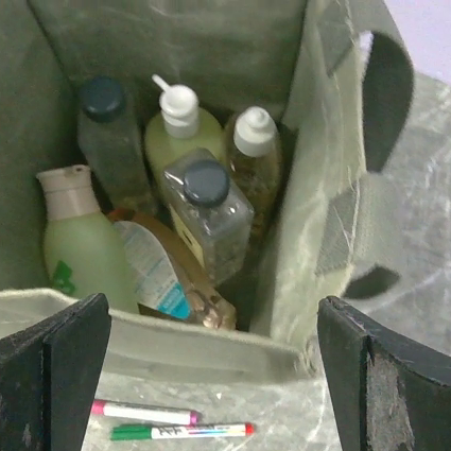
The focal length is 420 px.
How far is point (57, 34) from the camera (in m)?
0.302
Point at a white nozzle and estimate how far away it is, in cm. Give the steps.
Position in the image: (177, 127)
Opposite edges: (174, 85), (186, 137)
Span in the image = sqrt((186 - 174)**2 + (137 - 85)**2) = 53 px
Real span ~ 4.4 cm
Depth = focal length * real span / span in the image = 420 * 4.4 / 53 = 34.9 cm
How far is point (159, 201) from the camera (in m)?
0.471
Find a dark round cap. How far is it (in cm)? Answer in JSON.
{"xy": [206, 184], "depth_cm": 30.6}
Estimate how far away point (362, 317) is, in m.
0.117
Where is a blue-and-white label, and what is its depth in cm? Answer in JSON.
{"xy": [160, 278], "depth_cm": 41.1}
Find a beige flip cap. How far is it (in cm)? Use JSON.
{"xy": [69, 194], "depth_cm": 35.9}
